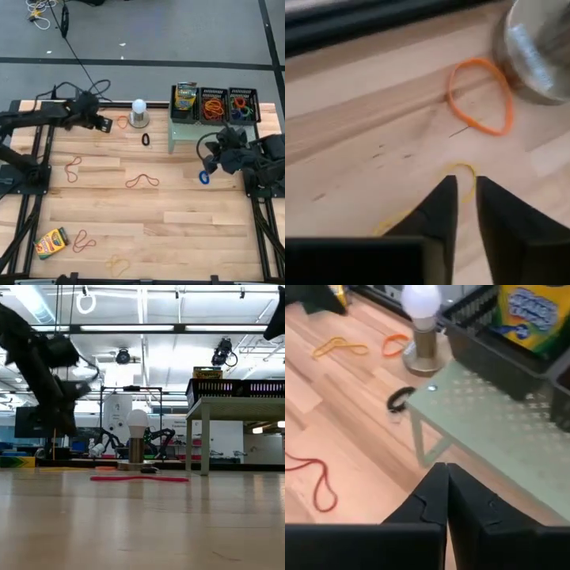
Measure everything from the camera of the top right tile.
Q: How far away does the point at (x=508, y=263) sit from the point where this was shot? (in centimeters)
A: 6.6 centimeters.
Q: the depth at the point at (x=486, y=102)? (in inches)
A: 7.9 inches.
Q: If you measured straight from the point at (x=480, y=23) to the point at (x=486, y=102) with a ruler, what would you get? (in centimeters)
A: 7.1 centimeters.
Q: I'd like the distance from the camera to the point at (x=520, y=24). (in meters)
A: 0.197 meters.
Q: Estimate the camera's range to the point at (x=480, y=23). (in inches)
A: 8.5 inches.
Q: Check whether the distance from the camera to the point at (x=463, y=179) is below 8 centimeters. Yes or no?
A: No.
